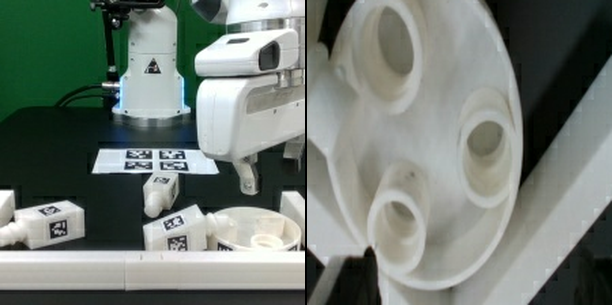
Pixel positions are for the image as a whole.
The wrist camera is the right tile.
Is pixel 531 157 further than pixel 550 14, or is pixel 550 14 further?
pixel 531 157

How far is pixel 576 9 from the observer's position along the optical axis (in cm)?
12.9

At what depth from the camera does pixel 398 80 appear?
12.8 centimetres

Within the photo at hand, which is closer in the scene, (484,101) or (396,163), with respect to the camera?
(484,101)

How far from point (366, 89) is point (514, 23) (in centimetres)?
8.0

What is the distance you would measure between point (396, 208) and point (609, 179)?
122 mm

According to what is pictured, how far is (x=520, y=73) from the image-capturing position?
139 mm

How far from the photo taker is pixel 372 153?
5.69 inches

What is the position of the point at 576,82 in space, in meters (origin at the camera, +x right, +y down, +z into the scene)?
(0.069, -0.023, 0.140)

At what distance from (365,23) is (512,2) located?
0.250 feet

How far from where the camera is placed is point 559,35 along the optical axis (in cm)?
13.3

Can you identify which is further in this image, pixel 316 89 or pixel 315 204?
pixel 315 204

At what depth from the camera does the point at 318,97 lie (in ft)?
0.323

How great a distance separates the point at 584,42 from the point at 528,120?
3.9cm

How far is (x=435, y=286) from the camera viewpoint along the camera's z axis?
0.147 m

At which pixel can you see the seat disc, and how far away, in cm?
(421, 123), 13.8 cm

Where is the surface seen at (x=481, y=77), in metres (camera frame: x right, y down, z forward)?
(0.012, -0.023, 0.128)

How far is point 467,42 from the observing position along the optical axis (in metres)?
0.124
